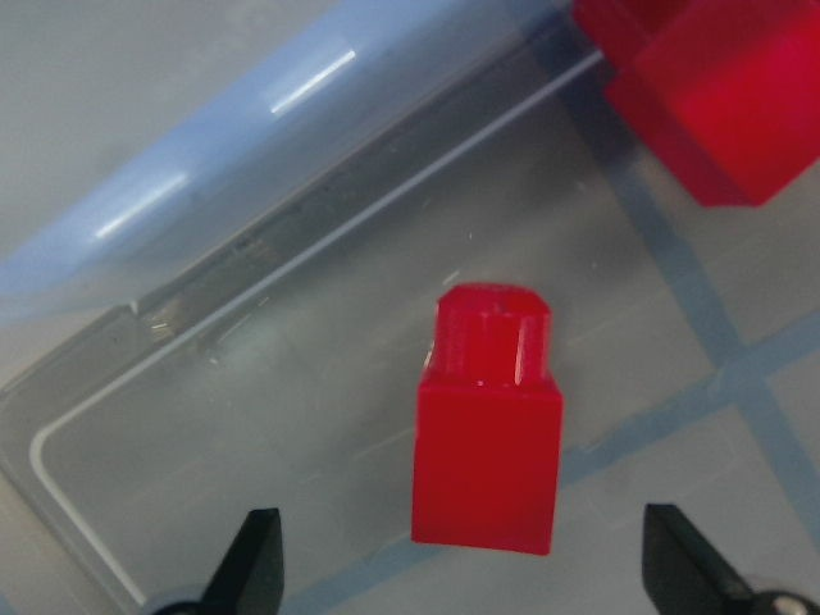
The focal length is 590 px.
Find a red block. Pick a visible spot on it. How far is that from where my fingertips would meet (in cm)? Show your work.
Where the fingertips would meet: at (459, 522), depth ≈ 16.0 cm
Red block: at (491, 402), depth ≈ 12.6 cm
Ahead = object depth − fingertip depth = 12.6 − 16.0 = -3.4 cm
Right of the fingertips ≈ 0.4 cm
Down from the fingertips ≈ -3.8 cm
Distance = √(ahead² + right² + down²) = √((-3.4)² + 0.4² + (-3.8)²) = 5.1 cm
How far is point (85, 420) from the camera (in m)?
0.18
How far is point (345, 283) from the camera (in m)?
0.16
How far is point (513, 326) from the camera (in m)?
0.13
